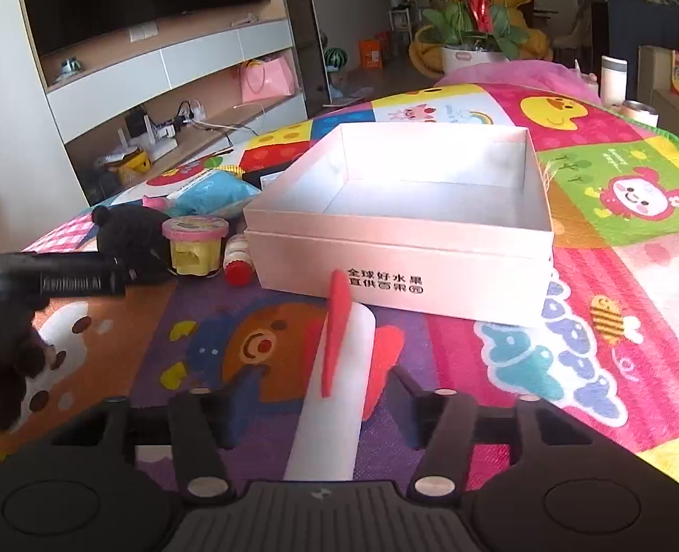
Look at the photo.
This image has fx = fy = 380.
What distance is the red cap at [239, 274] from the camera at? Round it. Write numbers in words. Twenty-nine centimetres
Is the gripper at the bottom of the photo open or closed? It is open.
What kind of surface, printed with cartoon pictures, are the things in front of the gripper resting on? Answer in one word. Mat
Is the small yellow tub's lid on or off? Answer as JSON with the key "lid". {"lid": "on"}
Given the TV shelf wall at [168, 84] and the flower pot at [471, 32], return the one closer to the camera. The flower pot
